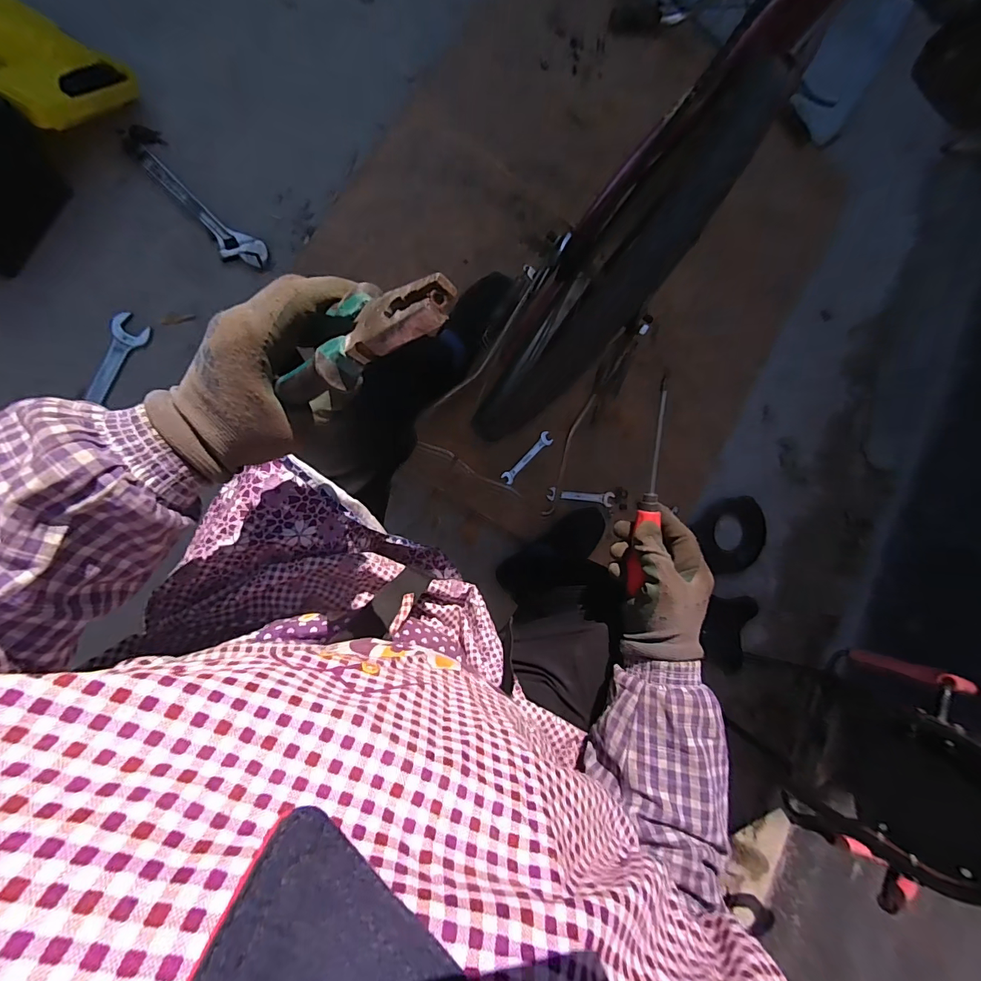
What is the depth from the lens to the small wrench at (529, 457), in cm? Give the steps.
Opposite edges: (550, 434), (503, 482)
True size parallel to the image plane ≈ 14.3 cm
Size in pixels = √((550 − 503)² + (482 − 434)²) = 67 px
Focal length ≈ 440 px
Depth = focal length × true size / size in pixels = 440 × 14.3 / 67 = 93.9 cm
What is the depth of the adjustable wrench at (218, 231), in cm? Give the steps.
Opposite edges: (139, 161), (267, 265)
True size parallel to the image plane ≈ 30.6 cm
Size in pixels = √((267 − 139)² + (265 − 161)²) = 165 px
Depth = focal length × true size / size in pixels = 440 × 30.6 / 165 = 81.6 cm
